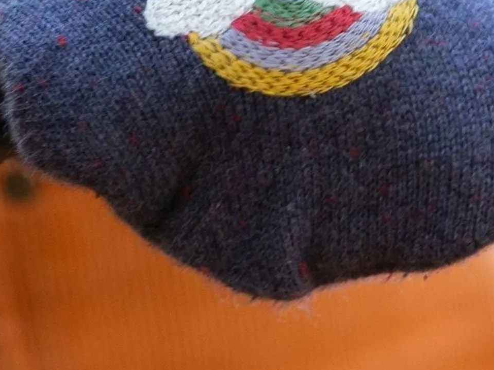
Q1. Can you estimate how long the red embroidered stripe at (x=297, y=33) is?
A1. 0.7in

